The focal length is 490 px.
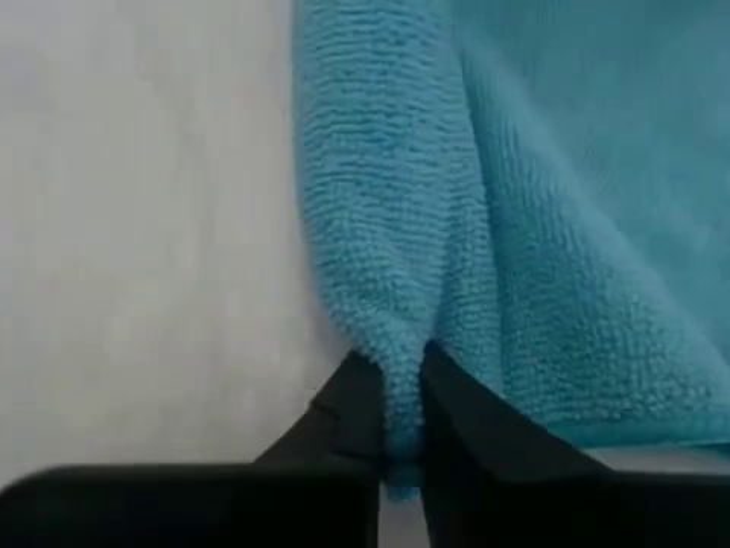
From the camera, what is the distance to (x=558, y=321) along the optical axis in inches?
4.33

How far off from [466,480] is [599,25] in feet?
0.433

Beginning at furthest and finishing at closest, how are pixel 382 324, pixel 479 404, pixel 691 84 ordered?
pixel 691 84 > pixel 382 324 > pixel 479 404

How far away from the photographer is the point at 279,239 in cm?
11.2

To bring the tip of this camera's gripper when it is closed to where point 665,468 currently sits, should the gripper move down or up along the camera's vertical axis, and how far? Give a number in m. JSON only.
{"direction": "down", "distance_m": 0.025}

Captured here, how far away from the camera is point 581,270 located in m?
0.110

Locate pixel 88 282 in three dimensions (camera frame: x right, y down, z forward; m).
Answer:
(-0.060, 0.002, 0.106)

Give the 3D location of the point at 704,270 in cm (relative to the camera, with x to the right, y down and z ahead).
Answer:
(8.8, -0.1, 12.8)

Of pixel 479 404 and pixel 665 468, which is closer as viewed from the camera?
pixel 479 404

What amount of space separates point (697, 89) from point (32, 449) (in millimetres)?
188

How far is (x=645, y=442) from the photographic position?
0.106 meters

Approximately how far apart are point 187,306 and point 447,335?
57 mm

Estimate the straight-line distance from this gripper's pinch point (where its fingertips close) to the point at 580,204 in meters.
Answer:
0.056

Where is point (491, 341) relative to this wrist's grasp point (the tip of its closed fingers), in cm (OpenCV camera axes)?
(2.0, -0.4, 0.1)

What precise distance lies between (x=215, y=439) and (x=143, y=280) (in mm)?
38

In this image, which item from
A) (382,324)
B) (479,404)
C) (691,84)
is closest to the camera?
(479,404)

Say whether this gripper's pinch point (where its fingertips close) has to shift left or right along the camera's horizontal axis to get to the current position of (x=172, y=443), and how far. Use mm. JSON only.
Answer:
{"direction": "left", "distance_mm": 47}

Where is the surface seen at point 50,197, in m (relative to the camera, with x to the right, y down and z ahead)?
(-0.072, -0.018, 0.111)

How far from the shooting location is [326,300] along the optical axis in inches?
4.12

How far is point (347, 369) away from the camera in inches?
3.51

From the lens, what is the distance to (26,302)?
0.341ft

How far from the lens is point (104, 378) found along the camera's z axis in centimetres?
10.1

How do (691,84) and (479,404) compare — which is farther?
(691,84)

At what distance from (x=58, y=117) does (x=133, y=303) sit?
0.168 feet

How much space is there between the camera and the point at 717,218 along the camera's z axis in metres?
0.132

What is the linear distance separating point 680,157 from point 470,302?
0.255ft

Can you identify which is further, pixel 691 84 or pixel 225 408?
pixel 691 84
